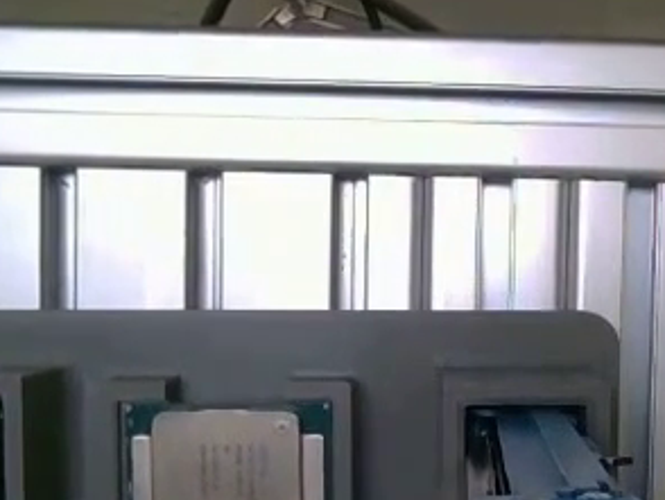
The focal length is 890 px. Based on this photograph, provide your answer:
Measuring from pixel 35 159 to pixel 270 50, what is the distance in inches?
2.78

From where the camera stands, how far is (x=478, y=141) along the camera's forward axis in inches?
9.55

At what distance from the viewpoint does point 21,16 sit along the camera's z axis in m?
1.091

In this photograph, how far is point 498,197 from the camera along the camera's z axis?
0.795 ft

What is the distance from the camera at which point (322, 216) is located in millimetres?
247

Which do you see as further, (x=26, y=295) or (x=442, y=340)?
(x=26, y=295)

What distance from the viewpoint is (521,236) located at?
24.1 cm

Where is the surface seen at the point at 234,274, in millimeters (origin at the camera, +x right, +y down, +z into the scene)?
(-26, 7, 249)

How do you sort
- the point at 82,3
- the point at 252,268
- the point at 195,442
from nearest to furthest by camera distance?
the point at 195,442, the point at 252,268, the point at 82,3

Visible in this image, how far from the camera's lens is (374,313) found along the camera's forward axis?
237 mm

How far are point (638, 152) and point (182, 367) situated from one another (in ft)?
0.447

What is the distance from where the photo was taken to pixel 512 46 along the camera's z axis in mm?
241

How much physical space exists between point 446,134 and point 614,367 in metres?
0.078

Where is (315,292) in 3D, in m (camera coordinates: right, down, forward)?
(-0.004, 0.012, 0.246)

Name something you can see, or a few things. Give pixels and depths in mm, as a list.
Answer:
- square silver chip (225, 492): 227 mm

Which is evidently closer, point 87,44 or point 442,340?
point 442,340

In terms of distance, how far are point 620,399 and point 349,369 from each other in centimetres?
7.6

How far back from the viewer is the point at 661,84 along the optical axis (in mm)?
236
